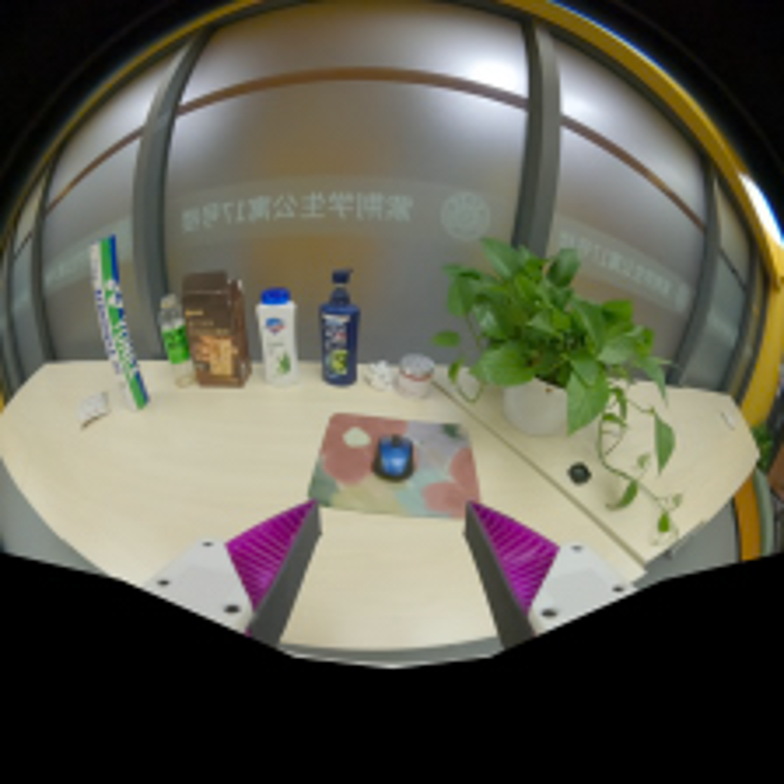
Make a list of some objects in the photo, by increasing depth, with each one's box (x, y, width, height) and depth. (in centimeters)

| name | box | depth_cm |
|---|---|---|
| green potted plant | [444, 238, 238, 301] | 44.6 |
| blue computer mouse | [371, 434, 42, 46] | 44.8 |
| small black round object | [567, 462, 25, 21] | 46.5 |
| colorful mouse pad | [308, 413, 172, 105] | 46.7 |
| brown box | [182, 273, 70, 115] | 49.2 |
| white bottle | [158, 294, 38, 91] | 49.9 |
| white bottle | [256, 287, 42, 98] | 53.3 |
| dark blue pump bottle | [318, 270, 42, 115] | 55.9 |
| small white jar | [396, 354, 38, 45] | 60.2 |
| crumpled white tissue | [364, 360, 28, 32] | 65.3 |

